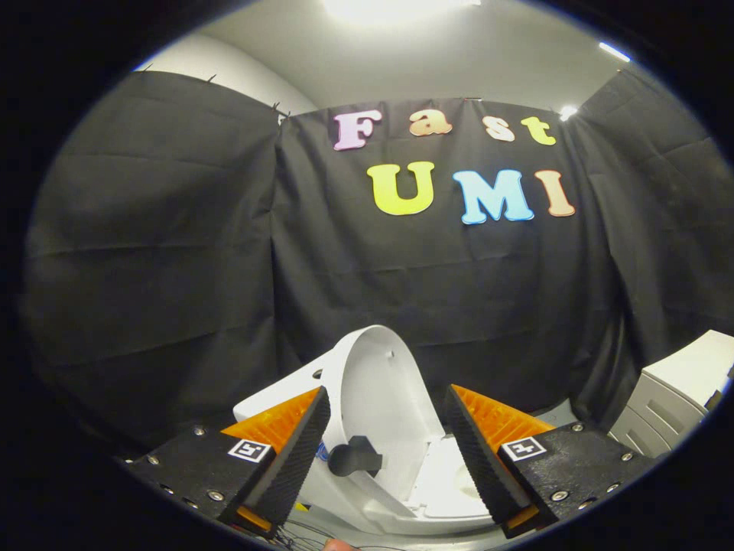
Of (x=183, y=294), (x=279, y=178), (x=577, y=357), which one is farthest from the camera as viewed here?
(x=279, y=178)

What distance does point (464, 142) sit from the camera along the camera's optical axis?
110.5cm

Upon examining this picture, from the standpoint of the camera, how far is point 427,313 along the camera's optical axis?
101.1 centimetres

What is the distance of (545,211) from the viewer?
37.46 inches

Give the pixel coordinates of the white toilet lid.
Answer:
[383, 399]

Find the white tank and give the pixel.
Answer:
(278, 393)

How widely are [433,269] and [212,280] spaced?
2.975 feet

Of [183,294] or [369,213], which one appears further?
[369,213]

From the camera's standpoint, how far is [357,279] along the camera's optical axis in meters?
1.088

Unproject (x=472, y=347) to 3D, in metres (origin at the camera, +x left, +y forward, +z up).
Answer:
(-0.441, 0.955, -0.347)

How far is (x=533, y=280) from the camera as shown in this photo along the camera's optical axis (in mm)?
926

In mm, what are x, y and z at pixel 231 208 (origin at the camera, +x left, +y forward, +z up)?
(622, 985, 349)

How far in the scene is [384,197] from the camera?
113.4cm

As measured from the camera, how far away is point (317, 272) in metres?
1.105

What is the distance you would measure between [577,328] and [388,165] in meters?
1.329

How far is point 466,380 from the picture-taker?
948 mm

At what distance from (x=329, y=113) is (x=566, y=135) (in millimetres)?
1546

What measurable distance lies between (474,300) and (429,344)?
288mm
